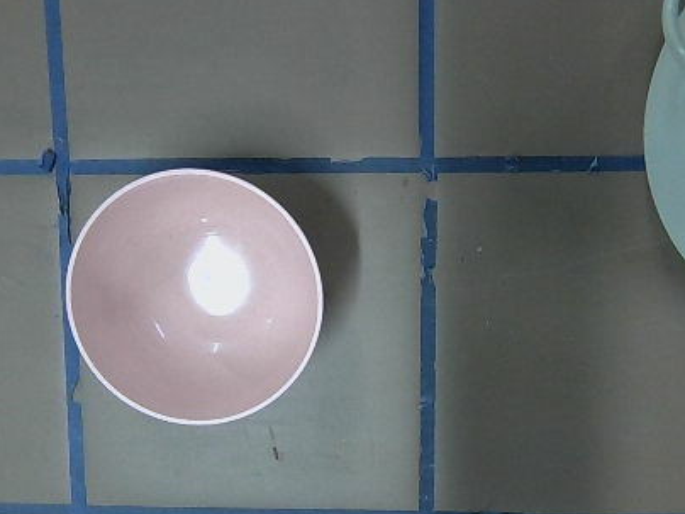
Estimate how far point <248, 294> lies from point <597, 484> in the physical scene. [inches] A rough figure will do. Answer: I get 10 inches.
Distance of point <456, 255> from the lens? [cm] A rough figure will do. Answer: About 51 centimeters.
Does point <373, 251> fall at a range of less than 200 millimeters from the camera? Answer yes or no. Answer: no
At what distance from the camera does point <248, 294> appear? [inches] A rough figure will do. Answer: Its depth is about 20 inches.
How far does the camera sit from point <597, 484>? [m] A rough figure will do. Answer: Depth: 0.52 meters.
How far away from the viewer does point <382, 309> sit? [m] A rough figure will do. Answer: It's 0.52 meters away.
